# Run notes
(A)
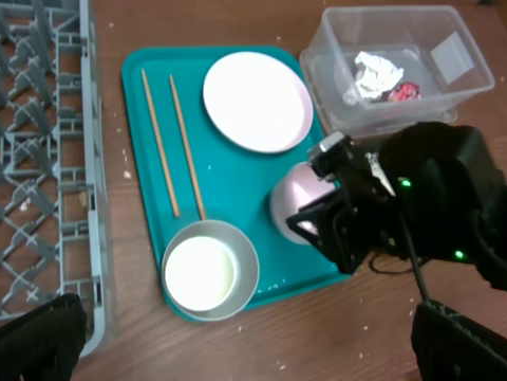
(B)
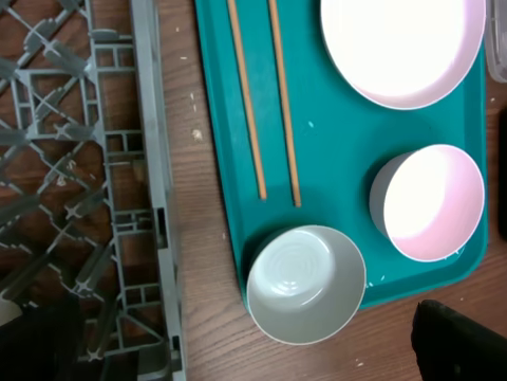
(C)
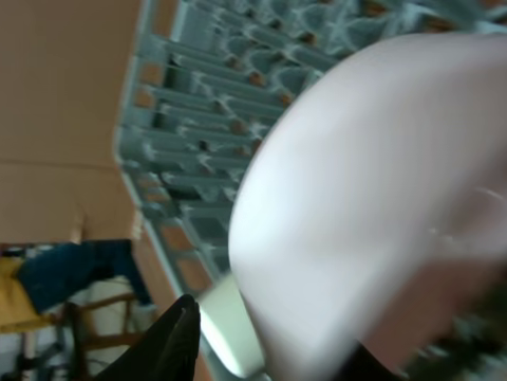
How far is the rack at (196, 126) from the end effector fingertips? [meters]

0.370 m

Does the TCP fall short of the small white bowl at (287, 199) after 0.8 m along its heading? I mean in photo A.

No

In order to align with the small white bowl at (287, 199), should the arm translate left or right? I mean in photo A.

Right

